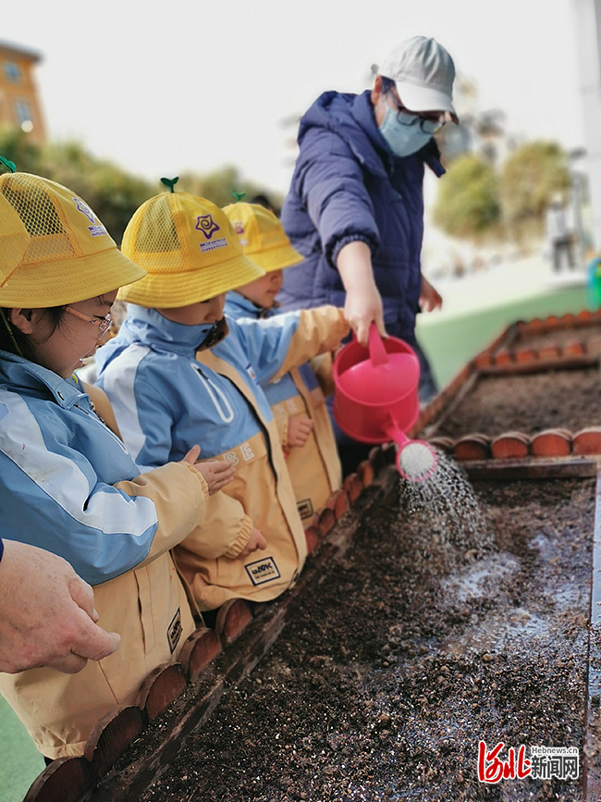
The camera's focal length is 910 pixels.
the pink watering can_width: 0.2 m
the pink watering can near (383, 399) → the white baseball cap near (422, 74) length: 0.8 m
estimated width of the yellow bucket hat near (183, 252): 0.3 m
the pink watering can depth value: 2.1 m
range to the adult wearing white cap near (369, 195): 2.3 m
the yellow bucket hat near (183, 252) or the white baseball cap near (422, 74) in front: The yellow bucket hat
